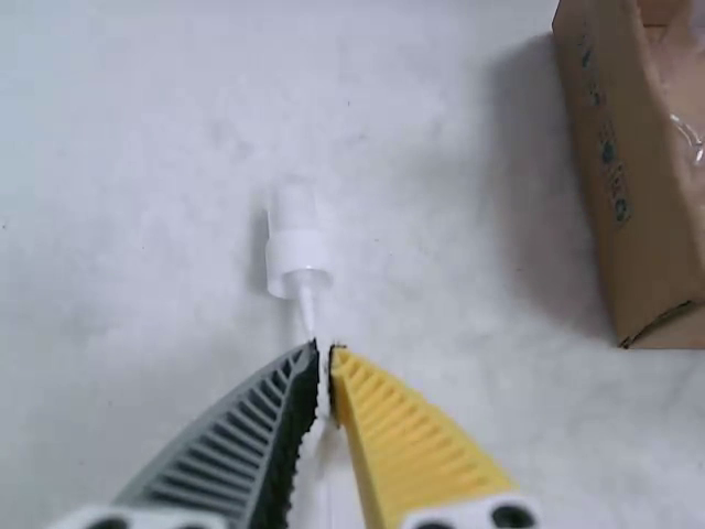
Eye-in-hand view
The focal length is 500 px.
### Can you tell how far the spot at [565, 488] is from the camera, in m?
0.150 metres

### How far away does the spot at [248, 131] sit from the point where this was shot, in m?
0.207 metres

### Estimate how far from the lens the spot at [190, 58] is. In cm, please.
22.3 centimetres

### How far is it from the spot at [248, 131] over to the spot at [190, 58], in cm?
5.0 centimetres

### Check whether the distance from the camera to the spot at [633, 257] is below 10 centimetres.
No

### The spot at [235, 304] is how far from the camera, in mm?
176 millimetres

